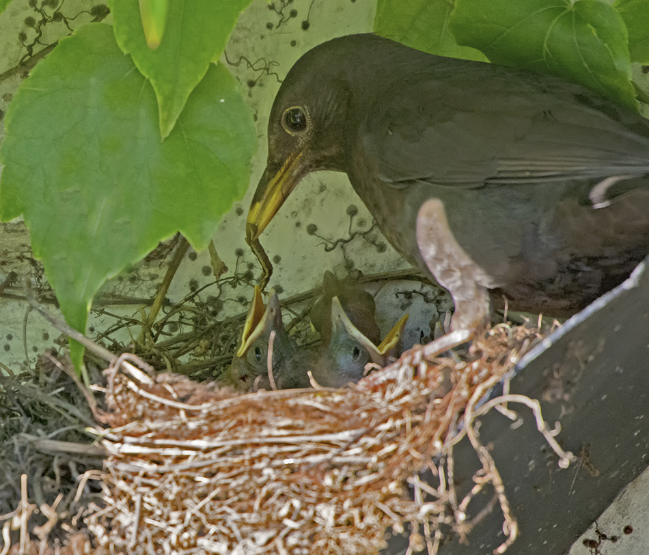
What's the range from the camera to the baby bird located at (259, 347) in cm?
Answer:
33.2
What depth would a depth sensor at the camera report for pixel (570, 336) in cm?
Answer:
24.7
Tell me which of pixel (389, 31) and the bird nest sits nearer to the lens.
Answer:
bird nest
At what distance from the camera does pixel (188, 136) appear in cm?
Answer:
27.3
